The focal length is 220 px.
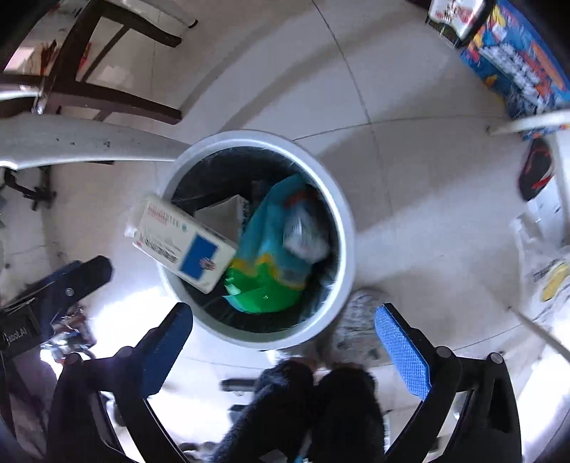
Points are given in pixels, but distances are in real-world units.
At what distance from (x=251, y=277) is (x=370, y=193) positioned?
12.07 inches

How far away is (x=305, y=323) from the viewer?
0.217 meters

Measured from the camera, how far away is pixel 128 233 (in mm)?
219

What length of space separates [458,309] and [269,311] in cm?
47.0

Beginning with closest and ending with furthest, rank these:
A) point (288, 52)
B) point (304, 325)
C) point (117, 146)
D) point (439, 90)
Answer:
point (304, 325) < point (117, 146) < point (439, 90) < point (288, 52)

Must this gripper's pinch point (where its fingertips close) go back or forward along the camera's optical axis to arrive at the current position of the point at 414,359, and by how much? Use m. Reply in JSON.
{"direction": "back", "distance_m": 0.064}

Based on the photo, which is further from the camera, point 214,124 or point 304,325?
point 214,124

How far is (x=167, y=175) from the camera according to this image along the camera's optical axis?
223 millimetres

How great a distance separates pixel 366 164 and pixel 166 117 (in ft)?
1.682

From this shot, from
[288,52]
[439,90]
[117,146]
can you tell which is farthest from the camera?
[288,52]

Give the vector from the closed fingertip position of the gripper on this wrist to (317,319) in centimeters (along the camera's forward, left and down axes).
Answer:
(7.5, -3.3, 3.9)

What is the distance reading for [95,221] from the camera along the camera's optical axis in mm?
709

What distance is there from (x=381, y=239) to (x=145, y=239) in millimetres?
410

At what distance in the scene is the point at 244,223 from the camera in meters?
0.270

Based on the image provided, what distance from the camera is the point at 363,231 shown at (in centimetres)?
42.6

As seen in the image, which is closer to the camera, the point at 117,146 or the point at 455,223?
the point at 117,146

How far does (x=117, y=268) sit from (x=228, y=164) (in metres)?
0.777

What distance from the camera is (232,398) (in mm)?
634

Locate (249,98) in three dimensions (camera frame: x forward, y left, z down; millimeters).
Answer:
(437, 80, -338)

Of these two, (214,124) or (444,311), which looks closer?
(444,311)

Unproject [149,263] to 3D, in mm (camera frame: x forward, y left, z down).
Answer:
(626, 440, 70)

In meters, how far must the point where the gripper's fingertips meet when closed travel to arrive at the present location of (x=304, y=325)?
0.103

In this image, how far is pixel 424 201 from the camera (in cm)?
37.7

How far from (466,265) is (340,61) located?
0.542 metres

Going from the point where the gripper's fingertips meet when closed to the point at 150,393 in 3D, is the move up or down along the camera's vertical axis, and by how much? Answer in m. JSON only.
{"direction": "down", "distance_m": 0.019}

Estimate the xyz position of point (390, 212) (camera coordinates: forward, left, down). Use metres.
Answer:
(0.403, -0.215, -0.058)

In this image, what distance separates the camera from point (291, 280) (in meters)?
0.242
